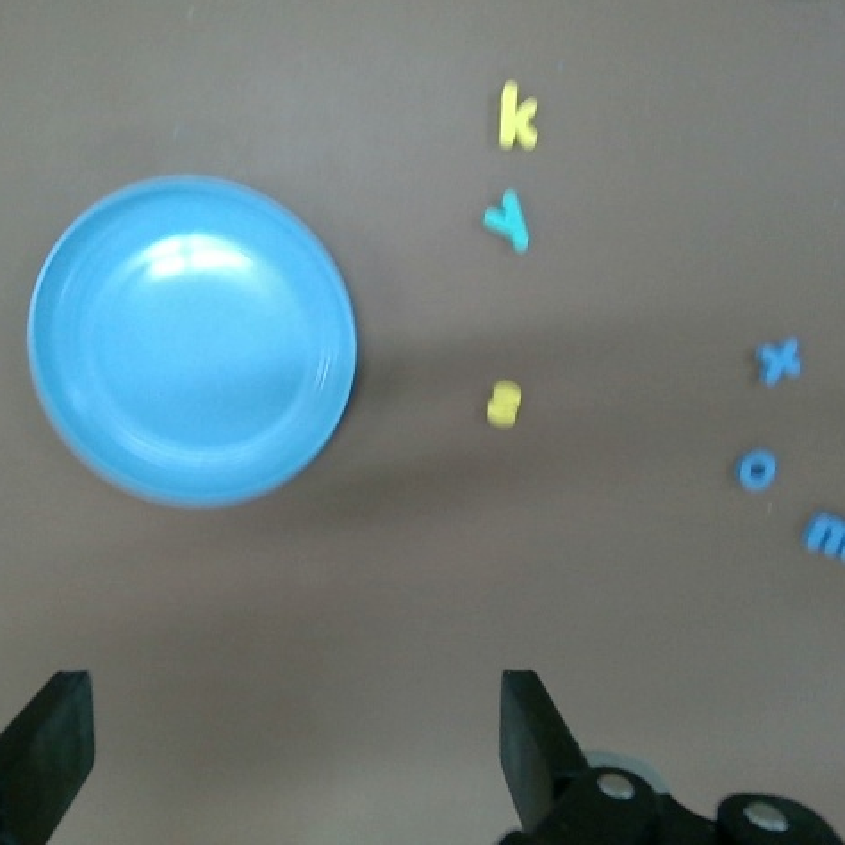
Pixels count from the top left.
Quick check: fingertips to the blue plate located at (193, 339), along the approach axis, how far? about 0.280 m
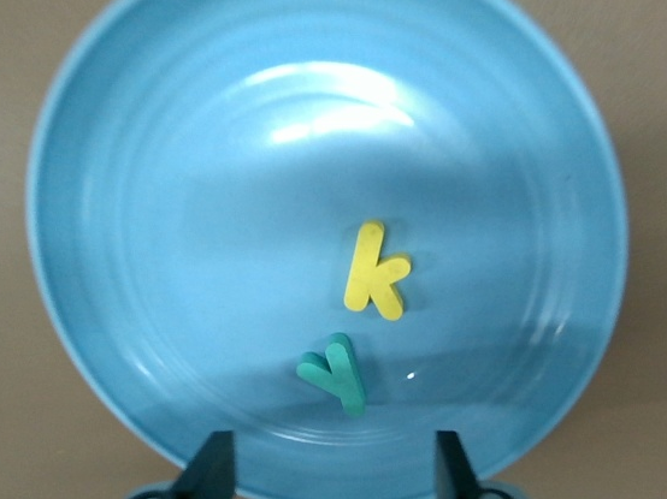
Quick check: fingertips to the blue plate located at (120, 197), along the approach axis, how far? about 0.010 m
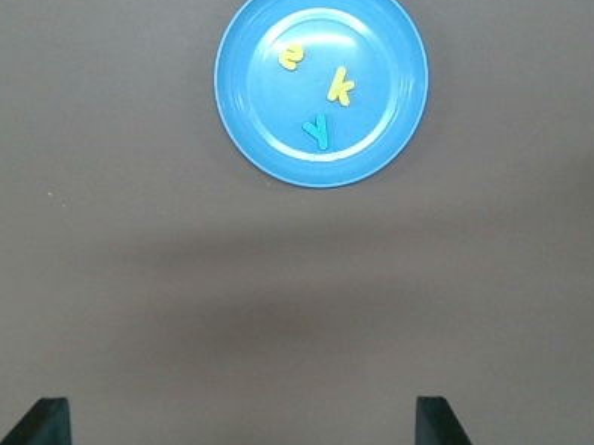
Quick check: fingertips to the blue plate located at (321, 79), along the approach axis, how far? about 0.406 m
